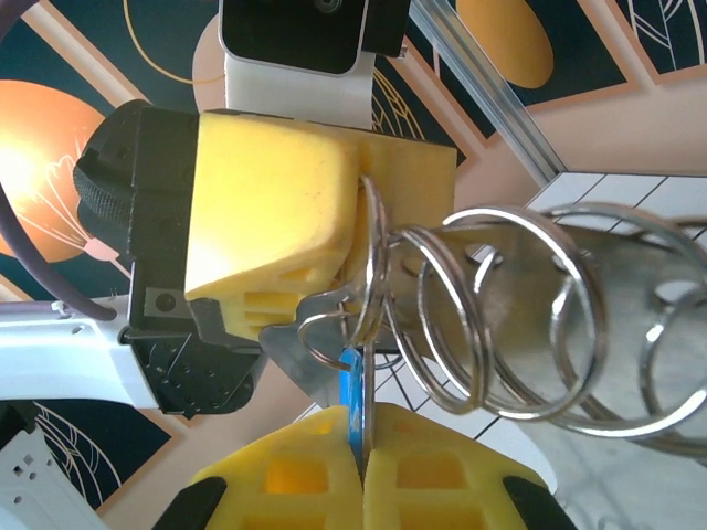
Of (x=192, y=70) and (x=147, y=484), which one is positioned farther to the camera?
(x=147, y=484)

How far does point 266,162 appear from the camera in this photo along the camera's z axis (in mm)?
67

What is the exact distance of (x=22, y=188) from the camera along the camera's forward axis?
63.5cm

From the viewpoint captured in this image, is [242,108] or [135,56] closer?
[242,108]

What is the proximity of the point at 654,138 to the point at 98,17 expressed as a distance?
738mm

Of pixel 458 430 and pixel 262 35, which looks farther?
pixel 458 430

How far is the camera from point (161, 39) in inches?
24.40

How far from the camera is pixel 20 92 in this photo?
0.607 m

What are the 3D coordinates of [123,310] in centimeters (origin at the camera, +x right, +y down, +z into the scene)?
(-13.5, 2.4, 25.5)

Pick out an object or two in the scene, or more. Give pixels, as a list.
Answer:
- keys (356,398)
- small split ring (370,276)

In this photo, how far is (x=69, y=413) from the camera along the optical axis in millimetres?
722

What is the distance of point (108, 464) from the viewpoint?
755 mm

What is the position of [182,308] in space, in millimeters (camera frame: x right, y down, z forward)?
(-53, 12, 137)

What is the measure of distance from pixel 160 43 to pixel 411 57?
372mm

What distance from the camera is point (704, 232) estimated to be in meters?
0.399

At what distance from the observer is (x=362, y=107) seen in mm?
145

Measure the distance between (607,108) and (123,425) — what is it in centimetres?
87.2
